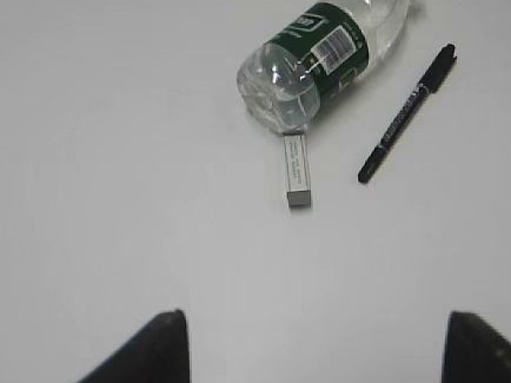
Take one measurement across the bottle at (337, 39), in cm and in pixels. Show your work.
Physical span ~ 5.6 cm
Edges: (310, 9), (368, 72)
Apparent span = sqrt((368 - 310)**2 + (72 - 9)**2) = 86 px
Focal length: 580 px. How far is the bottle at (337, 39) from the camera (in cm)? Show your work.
Distance = focal length * physical span / apparent span = 580 * 5.6 / 86 = 37.8 cm
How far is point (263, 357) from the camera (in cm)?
32.1
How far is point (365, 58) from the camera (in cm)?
38.4
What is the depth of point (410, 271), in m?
0.347
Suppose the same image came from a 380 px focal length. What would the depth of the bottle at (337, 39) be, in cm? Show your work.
Distance = focal length * physical span / apparent span = 380 * 5.6 / 86 = 24.7 cm
